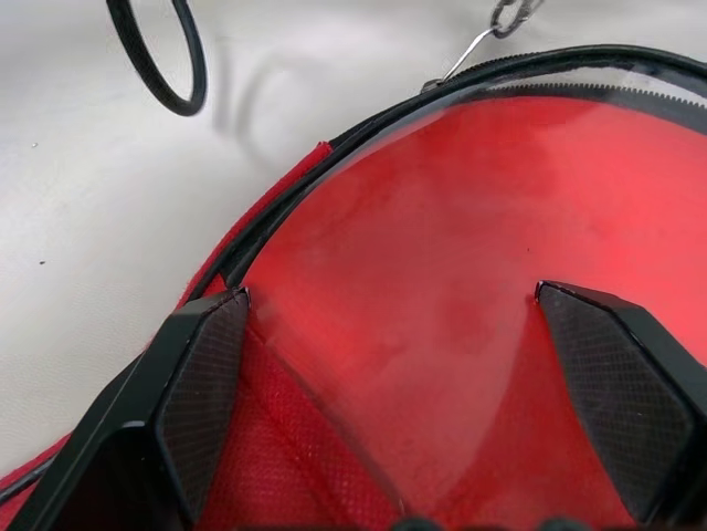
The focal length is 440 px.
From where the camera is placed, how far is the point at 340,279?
105mm

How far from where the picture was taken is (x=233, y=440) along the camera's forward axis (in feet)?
0.280

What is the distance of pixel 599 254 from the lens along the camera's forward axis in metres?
0.106

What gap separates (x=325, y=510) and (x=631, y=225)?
9.7cm

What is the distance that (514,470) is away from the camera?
8.5 centimetres

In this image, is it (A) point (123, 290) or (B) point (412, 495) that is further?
(A) point (123, 290)

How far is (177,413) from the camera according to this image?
6.4 centimetres

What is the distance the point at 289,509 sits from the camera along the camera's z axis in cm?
7.8

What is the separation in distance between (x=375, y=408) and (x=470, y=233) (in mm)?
49

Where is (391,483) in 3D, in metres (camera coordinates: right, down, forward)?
(0.008, 0.042, 0.083)

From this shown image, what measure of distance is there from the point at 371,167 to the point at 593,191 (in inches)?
2.30

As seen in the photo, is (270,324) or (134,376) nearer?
(134,376)

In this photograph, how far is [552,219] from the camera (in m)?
0.110

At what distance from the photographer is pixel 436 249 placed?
0.353ft

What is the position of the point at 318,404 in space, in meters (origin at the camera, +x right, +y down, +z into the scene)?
(-0.006, 0.029, 0.091)

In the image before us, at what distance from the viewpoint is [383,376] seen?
9.4 cm

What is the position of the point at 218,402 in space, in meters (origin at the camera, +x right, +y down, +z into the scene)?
(-0.023, 0.025, 0.079)

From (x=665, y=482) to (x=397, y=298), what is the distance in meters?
0.058

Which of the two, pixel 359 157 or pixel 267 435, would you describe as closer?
pixel 267 435
